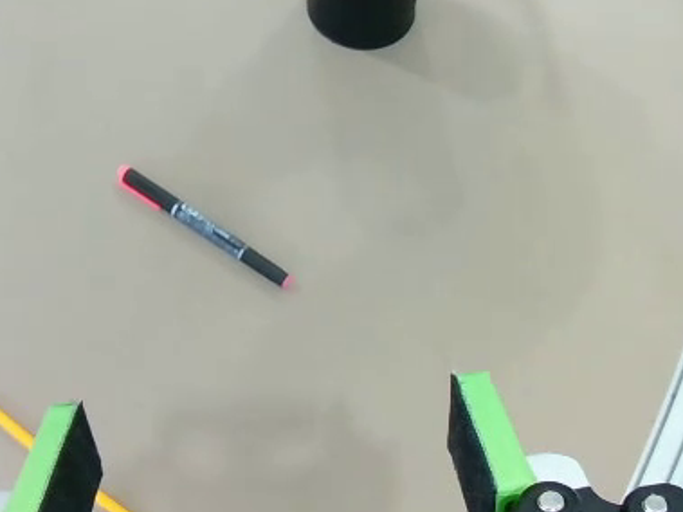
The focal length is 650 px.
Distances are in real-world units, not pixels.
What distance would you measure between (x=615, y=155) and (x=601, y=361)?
0.151 m

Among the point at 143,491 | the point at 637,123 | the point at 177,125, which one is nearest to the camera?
the point at 143,491

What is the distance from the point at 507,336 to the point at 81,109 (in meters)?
0.330

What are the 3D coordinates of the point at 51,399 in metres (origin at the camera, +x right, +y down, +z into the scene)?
(-0.180, 0.092, 0.376)

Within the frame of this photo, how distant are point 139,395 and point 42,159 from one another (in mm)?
180

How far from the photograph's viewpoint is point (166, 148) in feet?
1.405

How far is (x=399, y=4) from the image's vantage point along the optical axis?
0.419m

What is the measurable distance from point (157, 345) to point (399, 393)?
5.97 inches

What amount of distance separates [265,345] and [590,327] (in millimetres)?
214

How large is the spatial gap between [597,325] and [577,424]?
0.220 ft

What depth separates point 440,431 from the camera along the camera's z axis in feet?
1.280

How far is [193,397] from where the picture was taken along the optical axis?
0.384 metres

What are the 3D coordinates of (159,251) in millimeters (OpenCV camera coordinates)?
(-116, -2, 408)

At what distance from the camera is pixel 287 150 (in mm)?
434

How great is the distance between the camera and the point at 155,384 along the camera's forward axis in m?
0.385

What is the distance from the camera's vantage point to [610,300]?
0.422 meters

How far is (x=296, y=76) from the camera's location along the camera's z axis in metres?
0.450

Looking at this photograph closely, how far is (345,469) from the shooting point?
14.97 inches

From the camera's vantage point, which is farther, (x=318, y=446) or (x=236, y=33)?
(x=236, y=33)

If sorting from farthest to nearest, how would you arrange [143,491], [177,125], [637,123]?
1. [637,123]
2. [177,125]
3. [143,491]

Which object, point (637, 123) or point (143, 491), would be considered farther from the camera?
point (637, 123)

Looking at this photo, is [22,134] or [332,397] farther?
[22,134]

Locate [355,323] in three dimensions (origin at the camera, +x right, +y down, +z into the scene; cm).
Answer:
(0.9, 4.2, 40.5)
